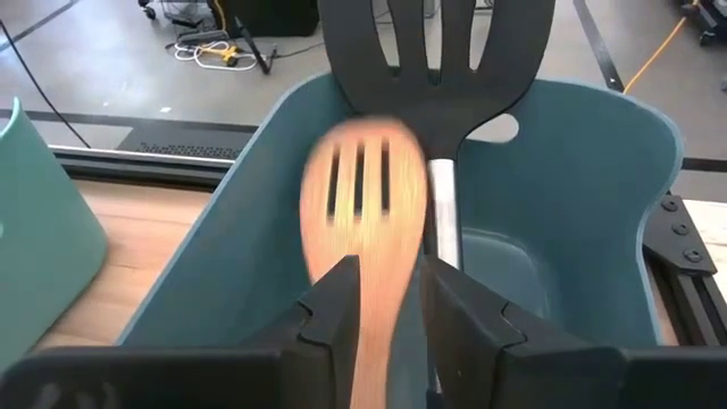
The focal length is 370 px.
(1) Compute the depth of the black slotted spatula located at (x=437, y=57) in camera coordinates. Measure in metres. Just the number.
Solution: 0.205
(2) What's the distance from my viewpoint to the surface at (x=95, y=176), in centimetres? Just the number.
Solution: 32.5
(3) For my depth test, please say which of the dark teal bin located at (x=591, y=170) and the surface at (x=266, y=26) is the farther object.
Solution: surface at (x=266, y=26)
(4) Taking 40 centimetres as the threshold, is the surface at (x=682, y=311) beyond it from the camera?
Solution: No
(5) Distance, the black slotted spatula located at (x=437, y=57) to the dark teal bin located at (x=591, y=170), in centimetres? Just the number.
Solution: 10.3
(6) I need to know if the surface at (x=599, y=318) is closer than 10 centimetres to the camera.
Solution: No
